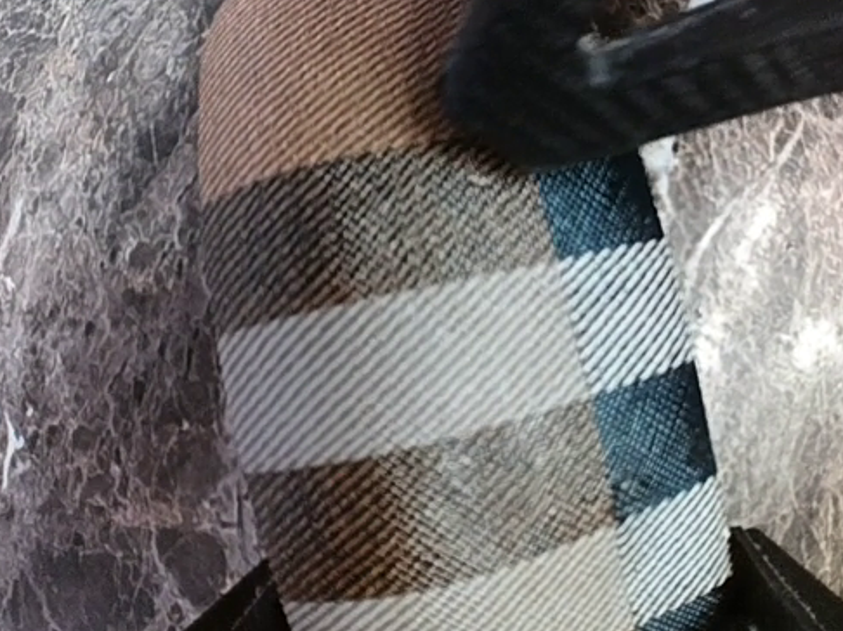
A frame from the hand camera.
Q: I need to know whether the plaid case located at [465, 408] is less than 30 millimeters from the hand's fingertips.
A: No.
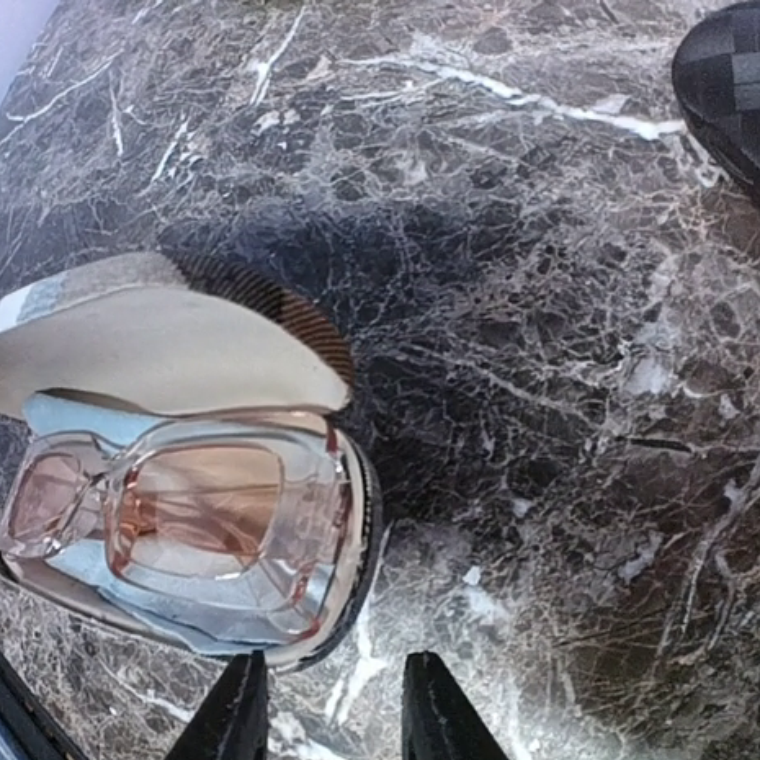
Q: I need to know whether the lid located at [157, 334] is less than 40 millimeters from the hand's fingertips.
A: No.
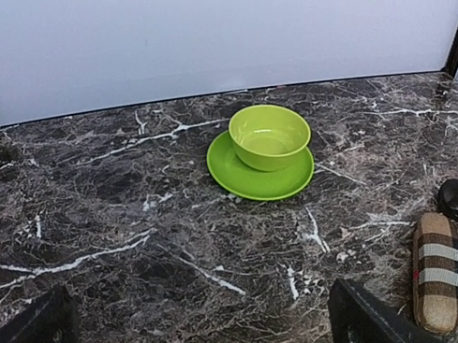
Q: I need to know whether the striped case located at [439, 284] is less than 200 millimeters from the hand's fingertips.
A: No.
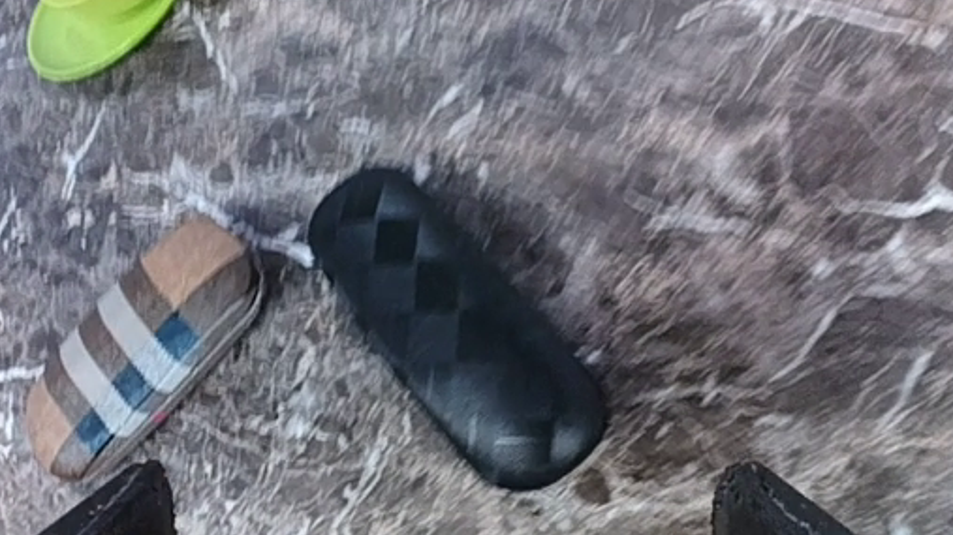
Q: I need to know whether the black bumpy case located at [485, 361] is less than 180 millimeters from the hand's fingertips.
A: Yes.
